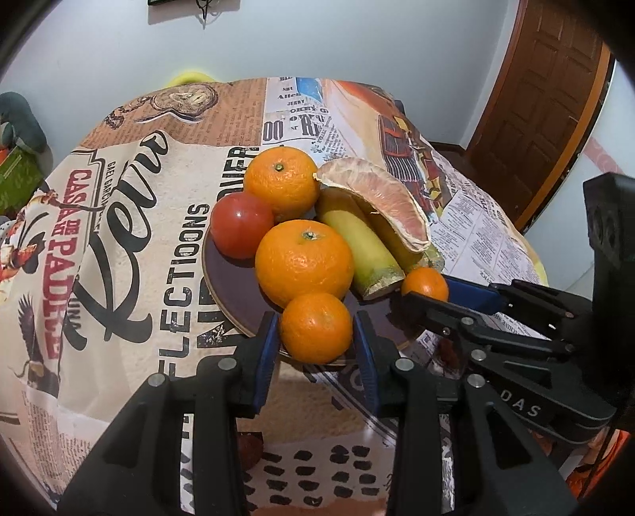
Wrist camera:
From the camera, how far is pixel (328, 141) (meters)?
Depth: 0.323 m.
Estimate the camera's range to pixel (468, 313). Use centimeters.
Approximately 10.8 cm.
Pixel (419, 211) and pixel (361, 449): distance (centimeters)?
Roughly 16.9 cm.
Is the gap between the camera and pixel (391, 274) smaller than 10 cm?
no
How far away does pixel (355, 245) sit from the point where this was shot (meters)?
0.176 m.
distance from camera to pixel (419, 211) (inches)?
Pixel (419, 211) sits about 6.6 in away.
